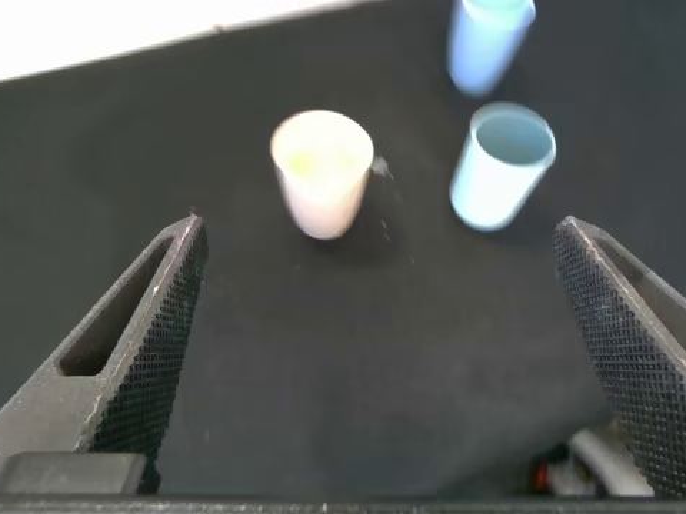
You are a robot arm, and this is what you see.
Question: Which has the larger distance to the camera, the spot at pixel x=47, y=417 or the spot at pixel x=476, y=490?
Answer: The spot at pixel x=476, y=490 is further.

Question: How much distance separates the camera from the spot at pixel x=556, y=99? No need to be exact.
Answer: Somewhere near 552 mm.

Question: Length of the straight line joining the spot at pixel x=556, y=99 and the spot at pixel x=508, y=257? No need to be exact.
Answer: I'd say 240 mm.

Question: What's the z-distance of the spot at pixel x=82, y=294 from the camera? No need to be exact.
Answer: Estimated at 420 mm.

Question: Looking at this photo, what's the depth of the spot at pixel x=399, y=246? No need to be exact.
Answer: Estimated at 450 mm.

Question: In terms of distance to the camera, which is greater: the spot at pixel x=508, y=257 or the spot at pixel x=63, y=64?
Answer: Looks like the spot at pixel x=63, y=64.

